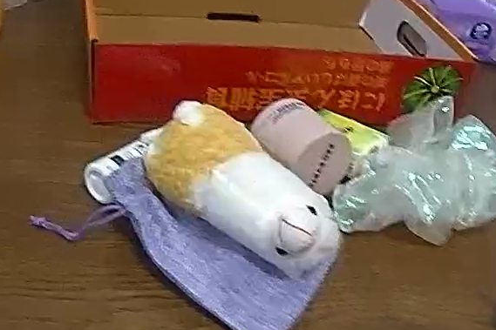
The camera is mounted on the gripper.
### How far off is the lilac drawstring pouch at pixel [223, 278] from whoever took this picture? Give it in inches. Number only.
14.3

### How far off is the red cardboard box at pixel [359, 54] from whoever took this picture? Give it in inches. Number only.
19.7

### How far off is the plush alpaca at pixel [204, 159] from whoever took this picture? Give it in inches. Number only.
14.0

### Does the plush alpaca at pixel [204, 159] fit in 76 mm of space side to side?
yes

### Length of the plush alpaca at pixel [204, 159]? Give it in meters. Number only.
0.120

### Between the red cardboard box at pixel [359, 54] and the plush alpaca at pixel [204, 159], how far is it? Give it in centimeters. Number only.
21.6

